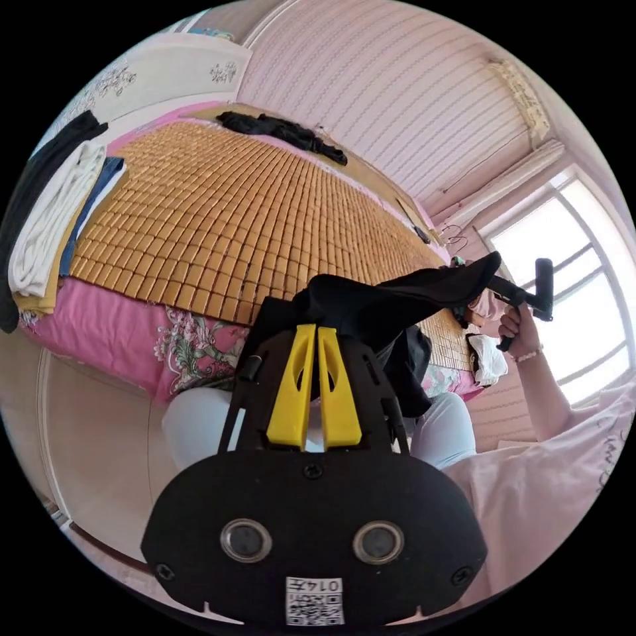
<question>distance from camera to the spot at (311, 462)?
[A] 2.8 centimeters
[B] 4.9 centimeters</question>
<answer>[B]</answer>
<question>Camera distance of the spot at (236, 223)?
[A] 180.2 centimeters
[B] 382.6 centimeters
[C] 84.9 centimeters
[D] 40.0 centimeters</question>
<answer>[D]</answer>
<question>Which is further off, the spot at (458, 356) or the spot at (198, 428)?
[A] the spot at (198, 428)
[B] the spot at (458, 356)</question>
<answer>[B]</answer>
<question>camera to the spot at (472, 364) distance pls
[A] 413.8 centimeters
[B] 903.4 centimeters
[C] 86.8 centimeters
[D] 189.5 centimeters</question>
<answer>[C]</answer>
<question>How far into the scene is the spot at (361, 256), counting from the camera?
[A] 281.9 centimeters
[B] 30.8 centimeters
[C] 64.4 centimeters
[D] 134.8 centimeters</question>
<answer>[C]</answer>
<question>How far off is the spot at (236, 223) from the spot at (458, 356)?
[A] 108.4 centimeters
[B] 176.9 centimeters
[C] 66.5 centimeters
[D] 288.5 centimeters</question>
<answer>[A]</answer>
